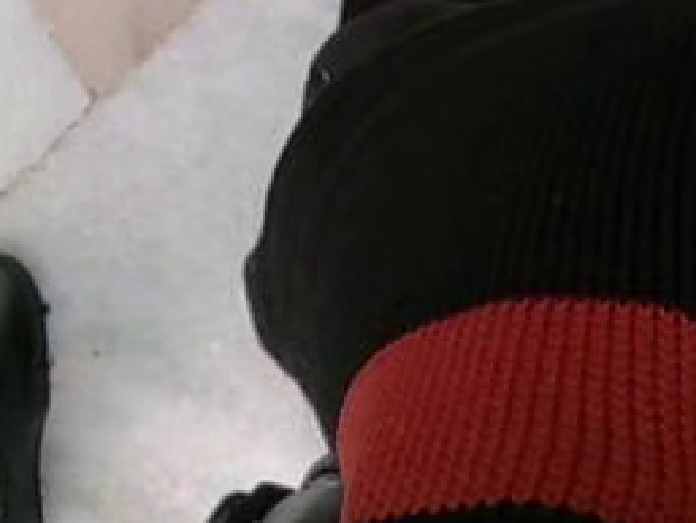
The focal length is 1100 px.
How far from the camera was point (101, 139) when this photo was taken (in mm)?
679

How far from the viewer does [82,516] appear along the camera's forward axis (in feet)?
2.266

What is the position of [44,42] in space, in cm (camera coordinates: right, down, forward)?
(-17.9, -13.2, 68.3)

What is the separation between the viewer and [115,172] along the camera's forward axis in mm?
679

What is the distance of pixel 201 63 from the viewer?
26.32 inches

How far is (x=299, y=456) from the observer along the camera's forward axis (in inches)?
26.31

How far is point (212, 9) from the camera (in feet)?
2.187

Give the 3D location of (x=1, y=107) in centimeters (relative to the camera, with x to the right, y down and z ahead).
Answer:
(-20.5, -9.3, 68.8)

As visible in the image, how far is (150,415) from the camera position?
0.681 m

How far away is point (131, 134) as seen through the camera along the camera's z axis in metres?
0.676

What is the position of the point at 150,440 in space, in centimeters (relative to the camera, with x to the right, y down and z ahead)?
(-11.5, 10.6, 68.2)

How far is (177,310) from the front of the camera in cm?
67.6
